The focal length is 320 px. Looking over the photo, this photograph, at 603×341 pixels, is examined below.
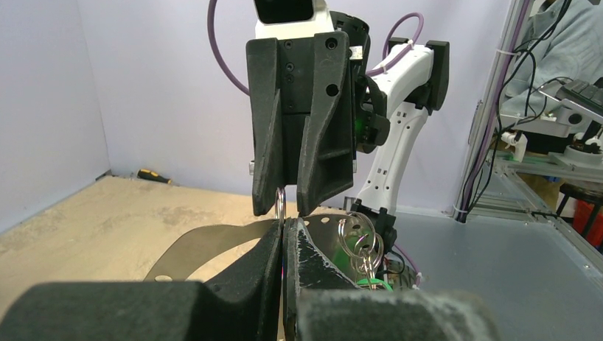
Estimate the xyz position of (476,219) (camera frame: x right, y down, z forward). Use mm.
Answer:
(467, 132, 838)

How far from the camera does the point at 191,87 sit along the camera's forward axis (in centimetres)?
84.9

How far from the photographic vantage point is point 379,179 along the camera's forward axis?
554 millimetres

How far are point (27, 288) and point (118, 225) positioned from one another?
0.669 ft

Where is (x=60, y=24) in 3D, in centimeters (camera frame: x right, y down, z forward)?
(-58.2, -35.2, 76.5)

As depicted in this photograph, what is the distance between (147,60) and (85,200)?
0.396m

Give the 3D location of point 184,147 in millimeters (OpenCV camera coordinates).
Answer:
(-339, -66, 926)

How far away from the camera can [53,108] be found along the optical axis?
776mm

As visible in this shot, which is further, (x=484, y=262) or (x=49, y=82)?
(x=49, y=82)

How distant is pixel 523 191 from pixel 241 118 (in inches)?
36.39

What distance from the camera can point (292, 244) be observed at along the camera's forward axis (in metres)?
0.113

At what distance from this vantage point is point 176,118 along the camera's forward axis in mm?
894

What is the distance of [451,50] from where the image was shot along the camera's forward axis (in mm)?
708

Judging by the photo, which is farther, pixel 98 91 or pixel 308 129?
pixel 98 91

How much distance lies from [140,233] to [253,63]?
2.053 ft

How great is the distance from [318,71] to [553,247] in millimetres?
844

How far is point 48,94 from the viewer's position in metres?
0.760

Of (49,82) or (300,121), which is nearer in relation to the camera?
(300,121)

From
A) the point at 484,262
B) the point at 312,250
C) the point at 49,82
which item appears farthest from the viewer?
the point at 49,82

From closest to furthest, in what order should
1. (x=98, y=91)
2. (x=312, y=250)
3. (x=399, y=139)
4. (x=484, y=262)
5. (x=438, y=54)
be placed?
(x=312, y=250) → (x=438, y=54) → (x=399, y=139) → (x=484, y=262) → (x=98, y=91)

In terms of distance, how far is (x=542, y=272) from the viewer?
2.156 feet

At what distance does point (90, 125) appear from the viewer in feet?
2.948

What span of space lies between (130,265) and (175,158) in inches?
15.98
